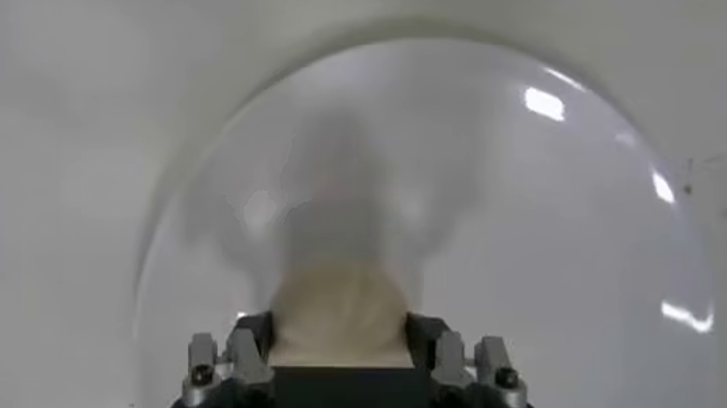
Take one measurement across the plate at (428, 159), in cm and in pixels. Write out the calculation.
Physical size ≈ 30.7 cm
Edges: (150, 251), (703, 257)
Apparent size = √((703 - 150)² + (257 - 251)²) = 553 px
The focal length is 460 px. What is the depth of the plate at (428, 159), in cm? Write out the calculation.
Depth = focal length × physical size / apparent size = 460 × 30.7 / 553 = 25.5 cm
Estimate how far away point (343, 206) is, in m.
0.251
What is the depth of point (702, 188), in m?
0.273
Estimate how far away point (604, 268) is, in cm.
26.3
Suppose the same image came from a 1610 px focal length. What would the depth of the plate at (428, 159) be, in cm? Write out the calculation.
Depth = focal length × physical size / apparent size = 1610 × 30.7 / 553 = 89.4 cm
